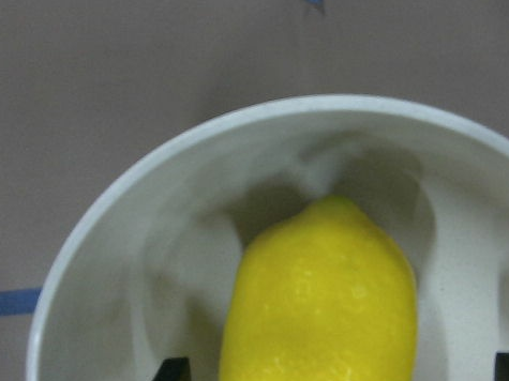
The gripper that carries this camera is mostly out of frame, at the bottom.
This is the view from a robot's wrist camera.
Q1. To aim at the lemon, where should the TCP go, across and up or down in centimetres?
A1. left 0.6 centimeters / up 2.3 centimeters

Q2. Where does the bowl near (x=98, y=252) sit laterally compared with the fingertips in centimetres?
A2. left 6.3 centimeters

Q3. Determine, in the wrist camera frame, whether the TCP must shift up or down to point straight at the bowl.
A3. up

